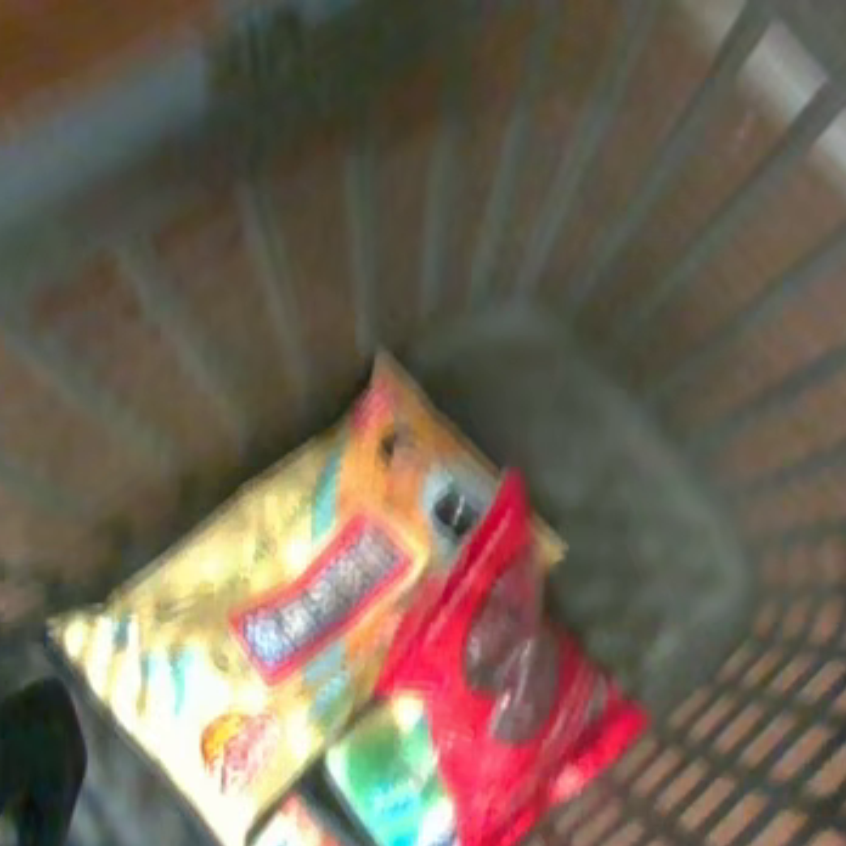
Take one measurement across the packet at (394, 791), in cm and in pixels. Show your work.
Real span ≈ 4.3 cm
Opposite edges: (348, 805), (439, 779)
Span in pixels = √((439 − 348)² + (805 − 779)²) = 95 px
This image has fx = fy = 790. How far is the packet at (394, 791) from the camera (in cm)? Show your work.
Distance from the camera = focal length × real span ÷ span in pixels = 790 × 4.3 ÷ 95 = 35.8 cm
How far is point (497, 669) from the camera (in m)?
0.332
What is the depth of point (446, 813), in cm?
35.3
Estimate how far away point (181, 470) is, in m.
0.345
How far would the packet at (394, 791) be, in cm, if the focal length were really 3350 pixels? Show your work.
Distance from the camera = focal length × real span ÷ span in pixels = 3350 × 4.3 ÷ 95 = 151.6 cm
